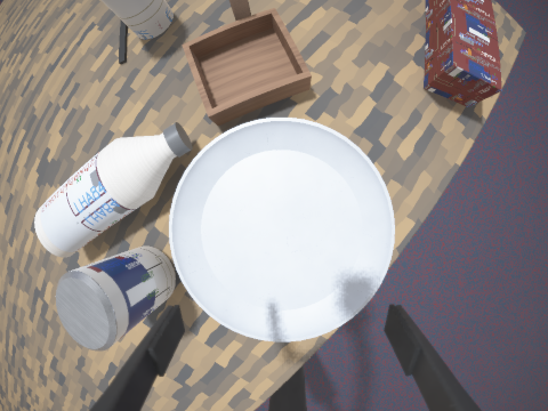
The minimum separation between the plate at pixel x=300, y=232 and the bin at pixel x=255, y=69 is 0.017 metres.
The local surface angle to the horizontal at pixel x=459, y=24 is 0°.
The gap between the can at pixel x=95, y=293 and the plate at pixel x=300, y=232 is 0.013 metres.
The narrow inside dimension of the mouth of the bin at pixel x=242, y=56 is 0.079 metres.
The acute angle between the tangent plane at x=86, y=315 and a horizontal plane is 0°.
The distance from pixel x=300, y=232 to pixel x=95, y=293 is 0.187 metres.
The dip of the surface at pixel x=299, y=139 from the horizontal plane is 33°.
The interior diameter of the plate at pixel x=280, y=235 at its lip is 0.208 metres.
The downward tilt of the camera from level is 86°.
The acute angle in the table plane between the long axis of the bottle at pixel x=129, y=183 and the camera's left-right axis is 27°.
